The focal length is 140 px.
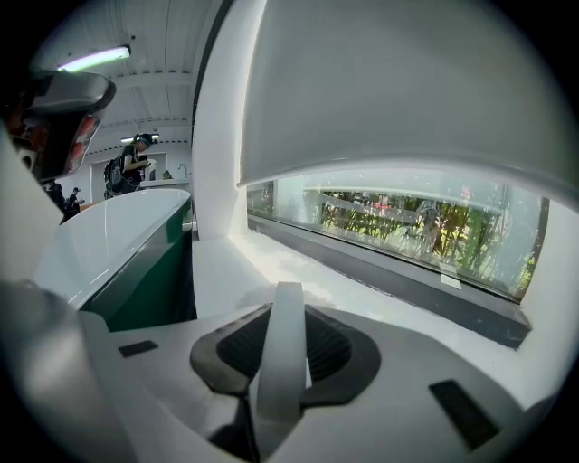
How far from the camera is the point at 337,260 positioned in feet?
0.92

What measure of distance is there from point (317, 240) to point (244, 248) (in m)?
0.21

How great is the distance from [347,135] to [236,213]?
47.8 centimetres

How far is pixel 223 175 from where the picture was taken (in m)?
0.45

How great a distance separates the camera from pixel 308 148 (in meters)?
0.19

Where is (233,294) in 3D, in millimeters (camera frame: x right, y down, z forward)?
(-92, 98, 207)

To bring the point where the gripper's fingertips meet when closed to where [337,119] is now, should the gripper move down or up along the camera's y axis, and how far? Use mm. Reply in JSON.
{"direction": "up", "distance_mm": 204}

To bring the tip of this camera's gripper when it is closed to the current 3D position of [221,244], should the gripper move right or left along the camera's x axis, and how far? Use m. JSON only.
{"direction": "left", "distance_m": 0.217}

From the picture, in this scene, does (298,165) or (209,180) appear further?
(209,180)

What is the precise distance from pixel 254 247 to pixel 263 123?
1.132 ft

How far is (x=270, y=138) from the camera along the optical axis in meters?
0.28

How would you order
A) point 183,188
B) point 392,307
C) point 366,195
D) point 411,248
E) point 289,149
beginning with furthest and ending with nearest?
point 183,188
point 366,195
point 411,248
point 289,149
point 392,307

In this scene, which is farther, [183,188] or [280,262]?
[183,188]

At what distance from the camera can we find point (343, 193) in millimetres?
425

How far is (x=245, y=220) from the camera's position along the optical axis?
1.811ft

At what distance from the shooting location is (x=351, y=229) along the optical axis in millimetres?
401

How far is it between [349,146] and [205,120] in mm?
517

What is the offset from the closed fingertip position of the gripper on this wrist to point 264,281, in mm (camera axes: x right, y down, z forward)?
(-40, 33, 138)

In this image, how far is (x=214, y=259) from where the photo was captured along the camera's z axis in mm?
324

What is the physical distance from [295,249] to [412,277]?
0.28 metres

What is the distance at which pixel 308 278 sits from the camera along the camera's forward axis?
254mm

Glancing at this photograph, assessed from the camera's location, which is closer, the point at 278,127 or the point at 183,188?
the point at 278,127

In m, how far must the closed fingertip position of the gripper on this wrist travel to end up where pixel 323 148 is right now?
0.19

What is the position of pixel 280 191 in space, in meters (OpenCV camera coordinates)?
(-0.046, -0.222, 0.674)

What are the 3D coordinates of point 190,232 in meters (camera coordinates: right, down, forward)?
(-0.484, -0.011, 0.585)

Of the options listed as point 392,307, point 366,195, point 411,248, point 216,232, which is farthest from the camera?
point 216,232

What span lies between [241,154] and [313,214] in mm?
357
